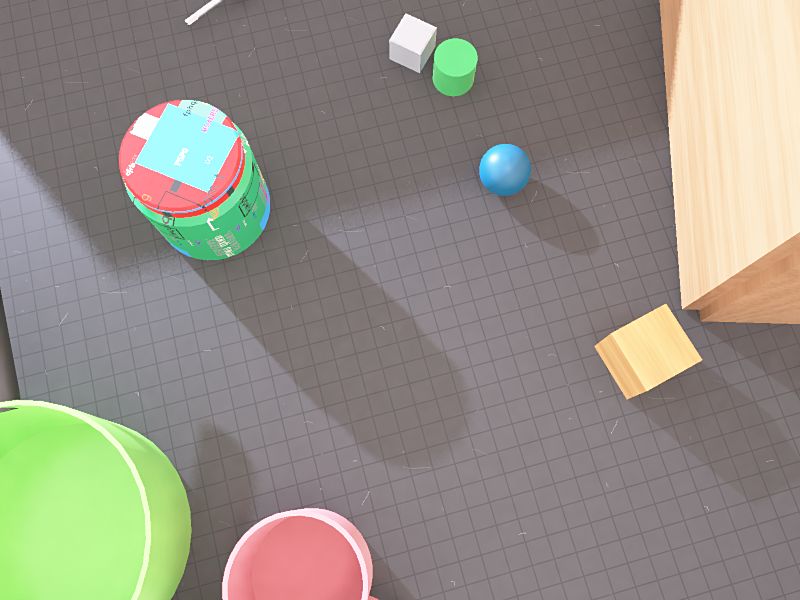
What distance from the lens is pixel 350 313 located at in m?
0.558

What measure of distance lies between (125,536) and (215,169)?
26.4 cm

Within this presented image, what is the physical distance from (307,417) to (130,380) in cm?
13.6

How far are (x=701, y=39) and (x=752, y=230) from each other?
172 mm

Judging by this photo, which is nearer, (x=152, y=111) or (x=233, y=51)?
(x=152, y=111)

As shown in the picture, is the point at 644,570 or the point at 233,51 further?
the point at 233,51

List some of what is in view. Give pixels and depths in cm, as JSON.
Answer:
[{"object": "cylinder", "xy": [454, 67], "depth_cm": 58.0}, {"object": "cube", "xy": [412, 43], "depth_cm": 58.7}]

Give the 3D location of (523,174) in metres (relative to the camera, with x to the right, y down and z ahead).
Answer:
(0.094, -0.095, 0.553)

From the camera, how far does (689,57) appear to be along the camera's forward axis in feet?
1.824

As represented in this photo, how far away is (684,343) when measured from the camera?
1.660 feet

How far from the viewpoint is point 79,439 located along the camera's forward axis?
0.529 meters

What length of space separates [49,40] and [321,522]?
1.512 feet

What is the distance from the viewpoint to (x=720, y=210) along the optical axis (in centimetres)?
49.3

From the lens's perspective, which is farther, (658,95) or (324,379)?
(658,95)

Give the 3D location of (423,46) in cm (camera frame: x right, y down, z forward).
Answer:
(1.9, -20.4, 58.6)

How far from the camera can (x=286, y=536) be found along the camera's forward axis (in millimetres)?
512

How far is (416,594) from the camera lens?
0.506 meters

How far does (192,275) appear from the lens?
1.857 ft
